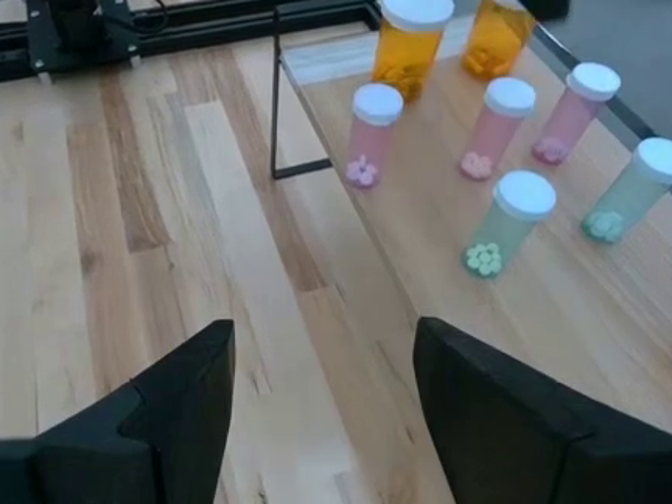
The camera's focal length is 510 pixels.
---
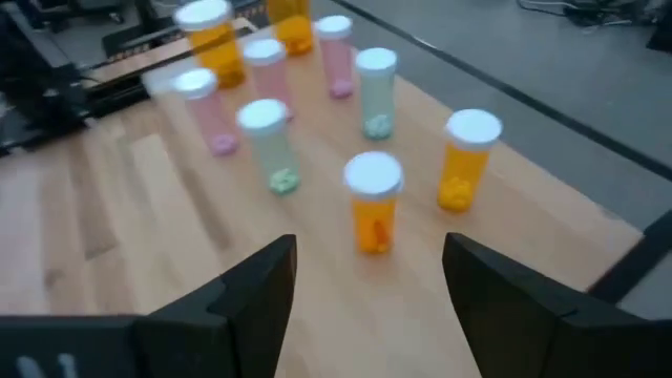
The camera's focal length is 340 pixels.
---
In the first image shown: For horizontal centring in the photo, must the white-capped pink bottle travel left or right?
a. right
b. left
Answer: b. left
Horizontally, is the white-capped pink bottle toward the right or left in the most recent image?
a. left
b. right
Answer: a. left
